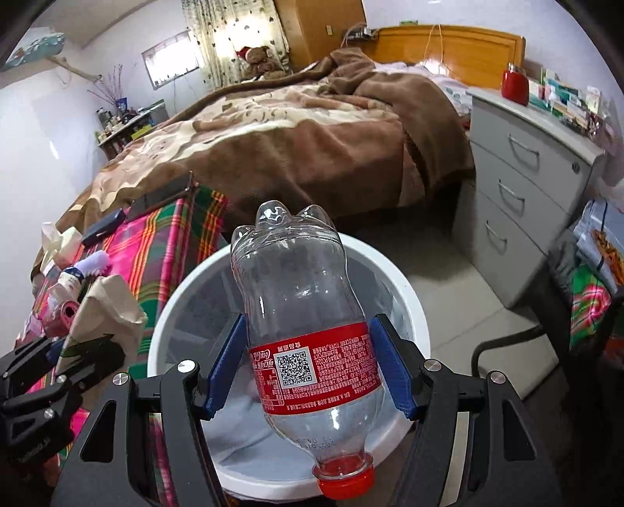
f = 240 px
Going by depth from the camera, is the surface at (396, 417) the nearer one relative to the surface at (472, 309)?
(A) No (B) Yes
(B)
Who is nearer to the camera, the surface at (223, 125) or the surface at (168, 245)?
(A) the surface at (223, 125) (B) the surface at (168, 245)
(B)
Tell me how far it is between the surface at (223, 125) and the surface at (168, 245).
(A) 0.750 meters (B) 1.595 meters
(A)
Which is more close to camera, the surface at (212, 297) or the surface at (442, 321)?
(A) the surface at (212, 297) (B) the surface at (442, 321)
(A)
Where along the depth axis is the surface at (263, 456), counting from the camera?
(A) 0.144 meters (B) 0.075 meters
(A)
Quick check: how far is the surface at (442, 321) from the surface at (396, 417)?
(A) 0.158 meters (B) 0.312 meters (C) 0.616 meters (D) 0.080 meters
(C)
